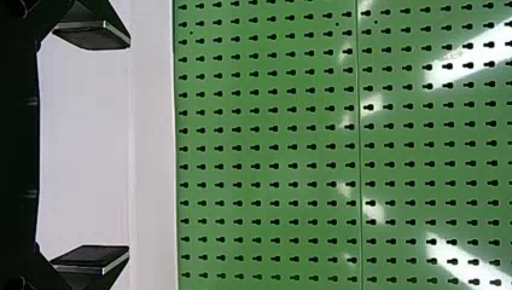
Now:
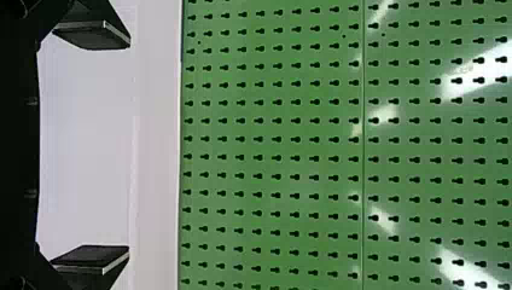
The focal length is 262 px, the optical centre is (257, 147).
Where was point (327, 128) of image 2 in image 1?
[323, 116]
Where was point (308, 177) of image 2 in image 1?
[306, 165]
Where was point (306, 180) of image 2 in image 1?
[303, 169]
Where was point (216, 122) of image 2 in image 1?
[212, 114]
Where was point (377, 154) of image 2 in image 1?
[372, 140]
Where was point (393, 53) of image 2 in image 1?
[385, 40]
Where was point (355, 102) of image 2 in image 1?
[350, 89]
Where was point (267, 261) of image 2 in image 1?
[267, 251]
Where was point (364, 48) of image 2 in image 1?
[357, 36]
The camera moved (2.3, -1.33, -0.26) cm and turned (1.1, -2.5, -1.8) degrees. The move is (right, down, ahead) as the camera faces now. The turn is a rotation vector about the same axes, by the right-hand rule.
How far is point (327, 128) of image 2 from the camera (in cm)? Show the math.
In image 1: (323, 116)
Lens distortion: small
Corrected for the turn = (323, 116) rotated by (-1.1, 2.5, 1.8) degrees = (336, 123)
Disparity in x = 336 - 327 = 9 px, too small to triangulate
Estimated depth ~ 70.2 cm
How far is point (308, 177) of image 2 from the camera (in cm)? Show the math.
In image 1: (306, 165)
Lens distortion: small
Corrected for the turn = (306, 165) rotated by (-1.1, 2.5, 1.8) degrees = (317, 172)
Disparity in x = 317 - 308 = 9 px, too small to triangulate
Estimated depth ~ 70.4 cm
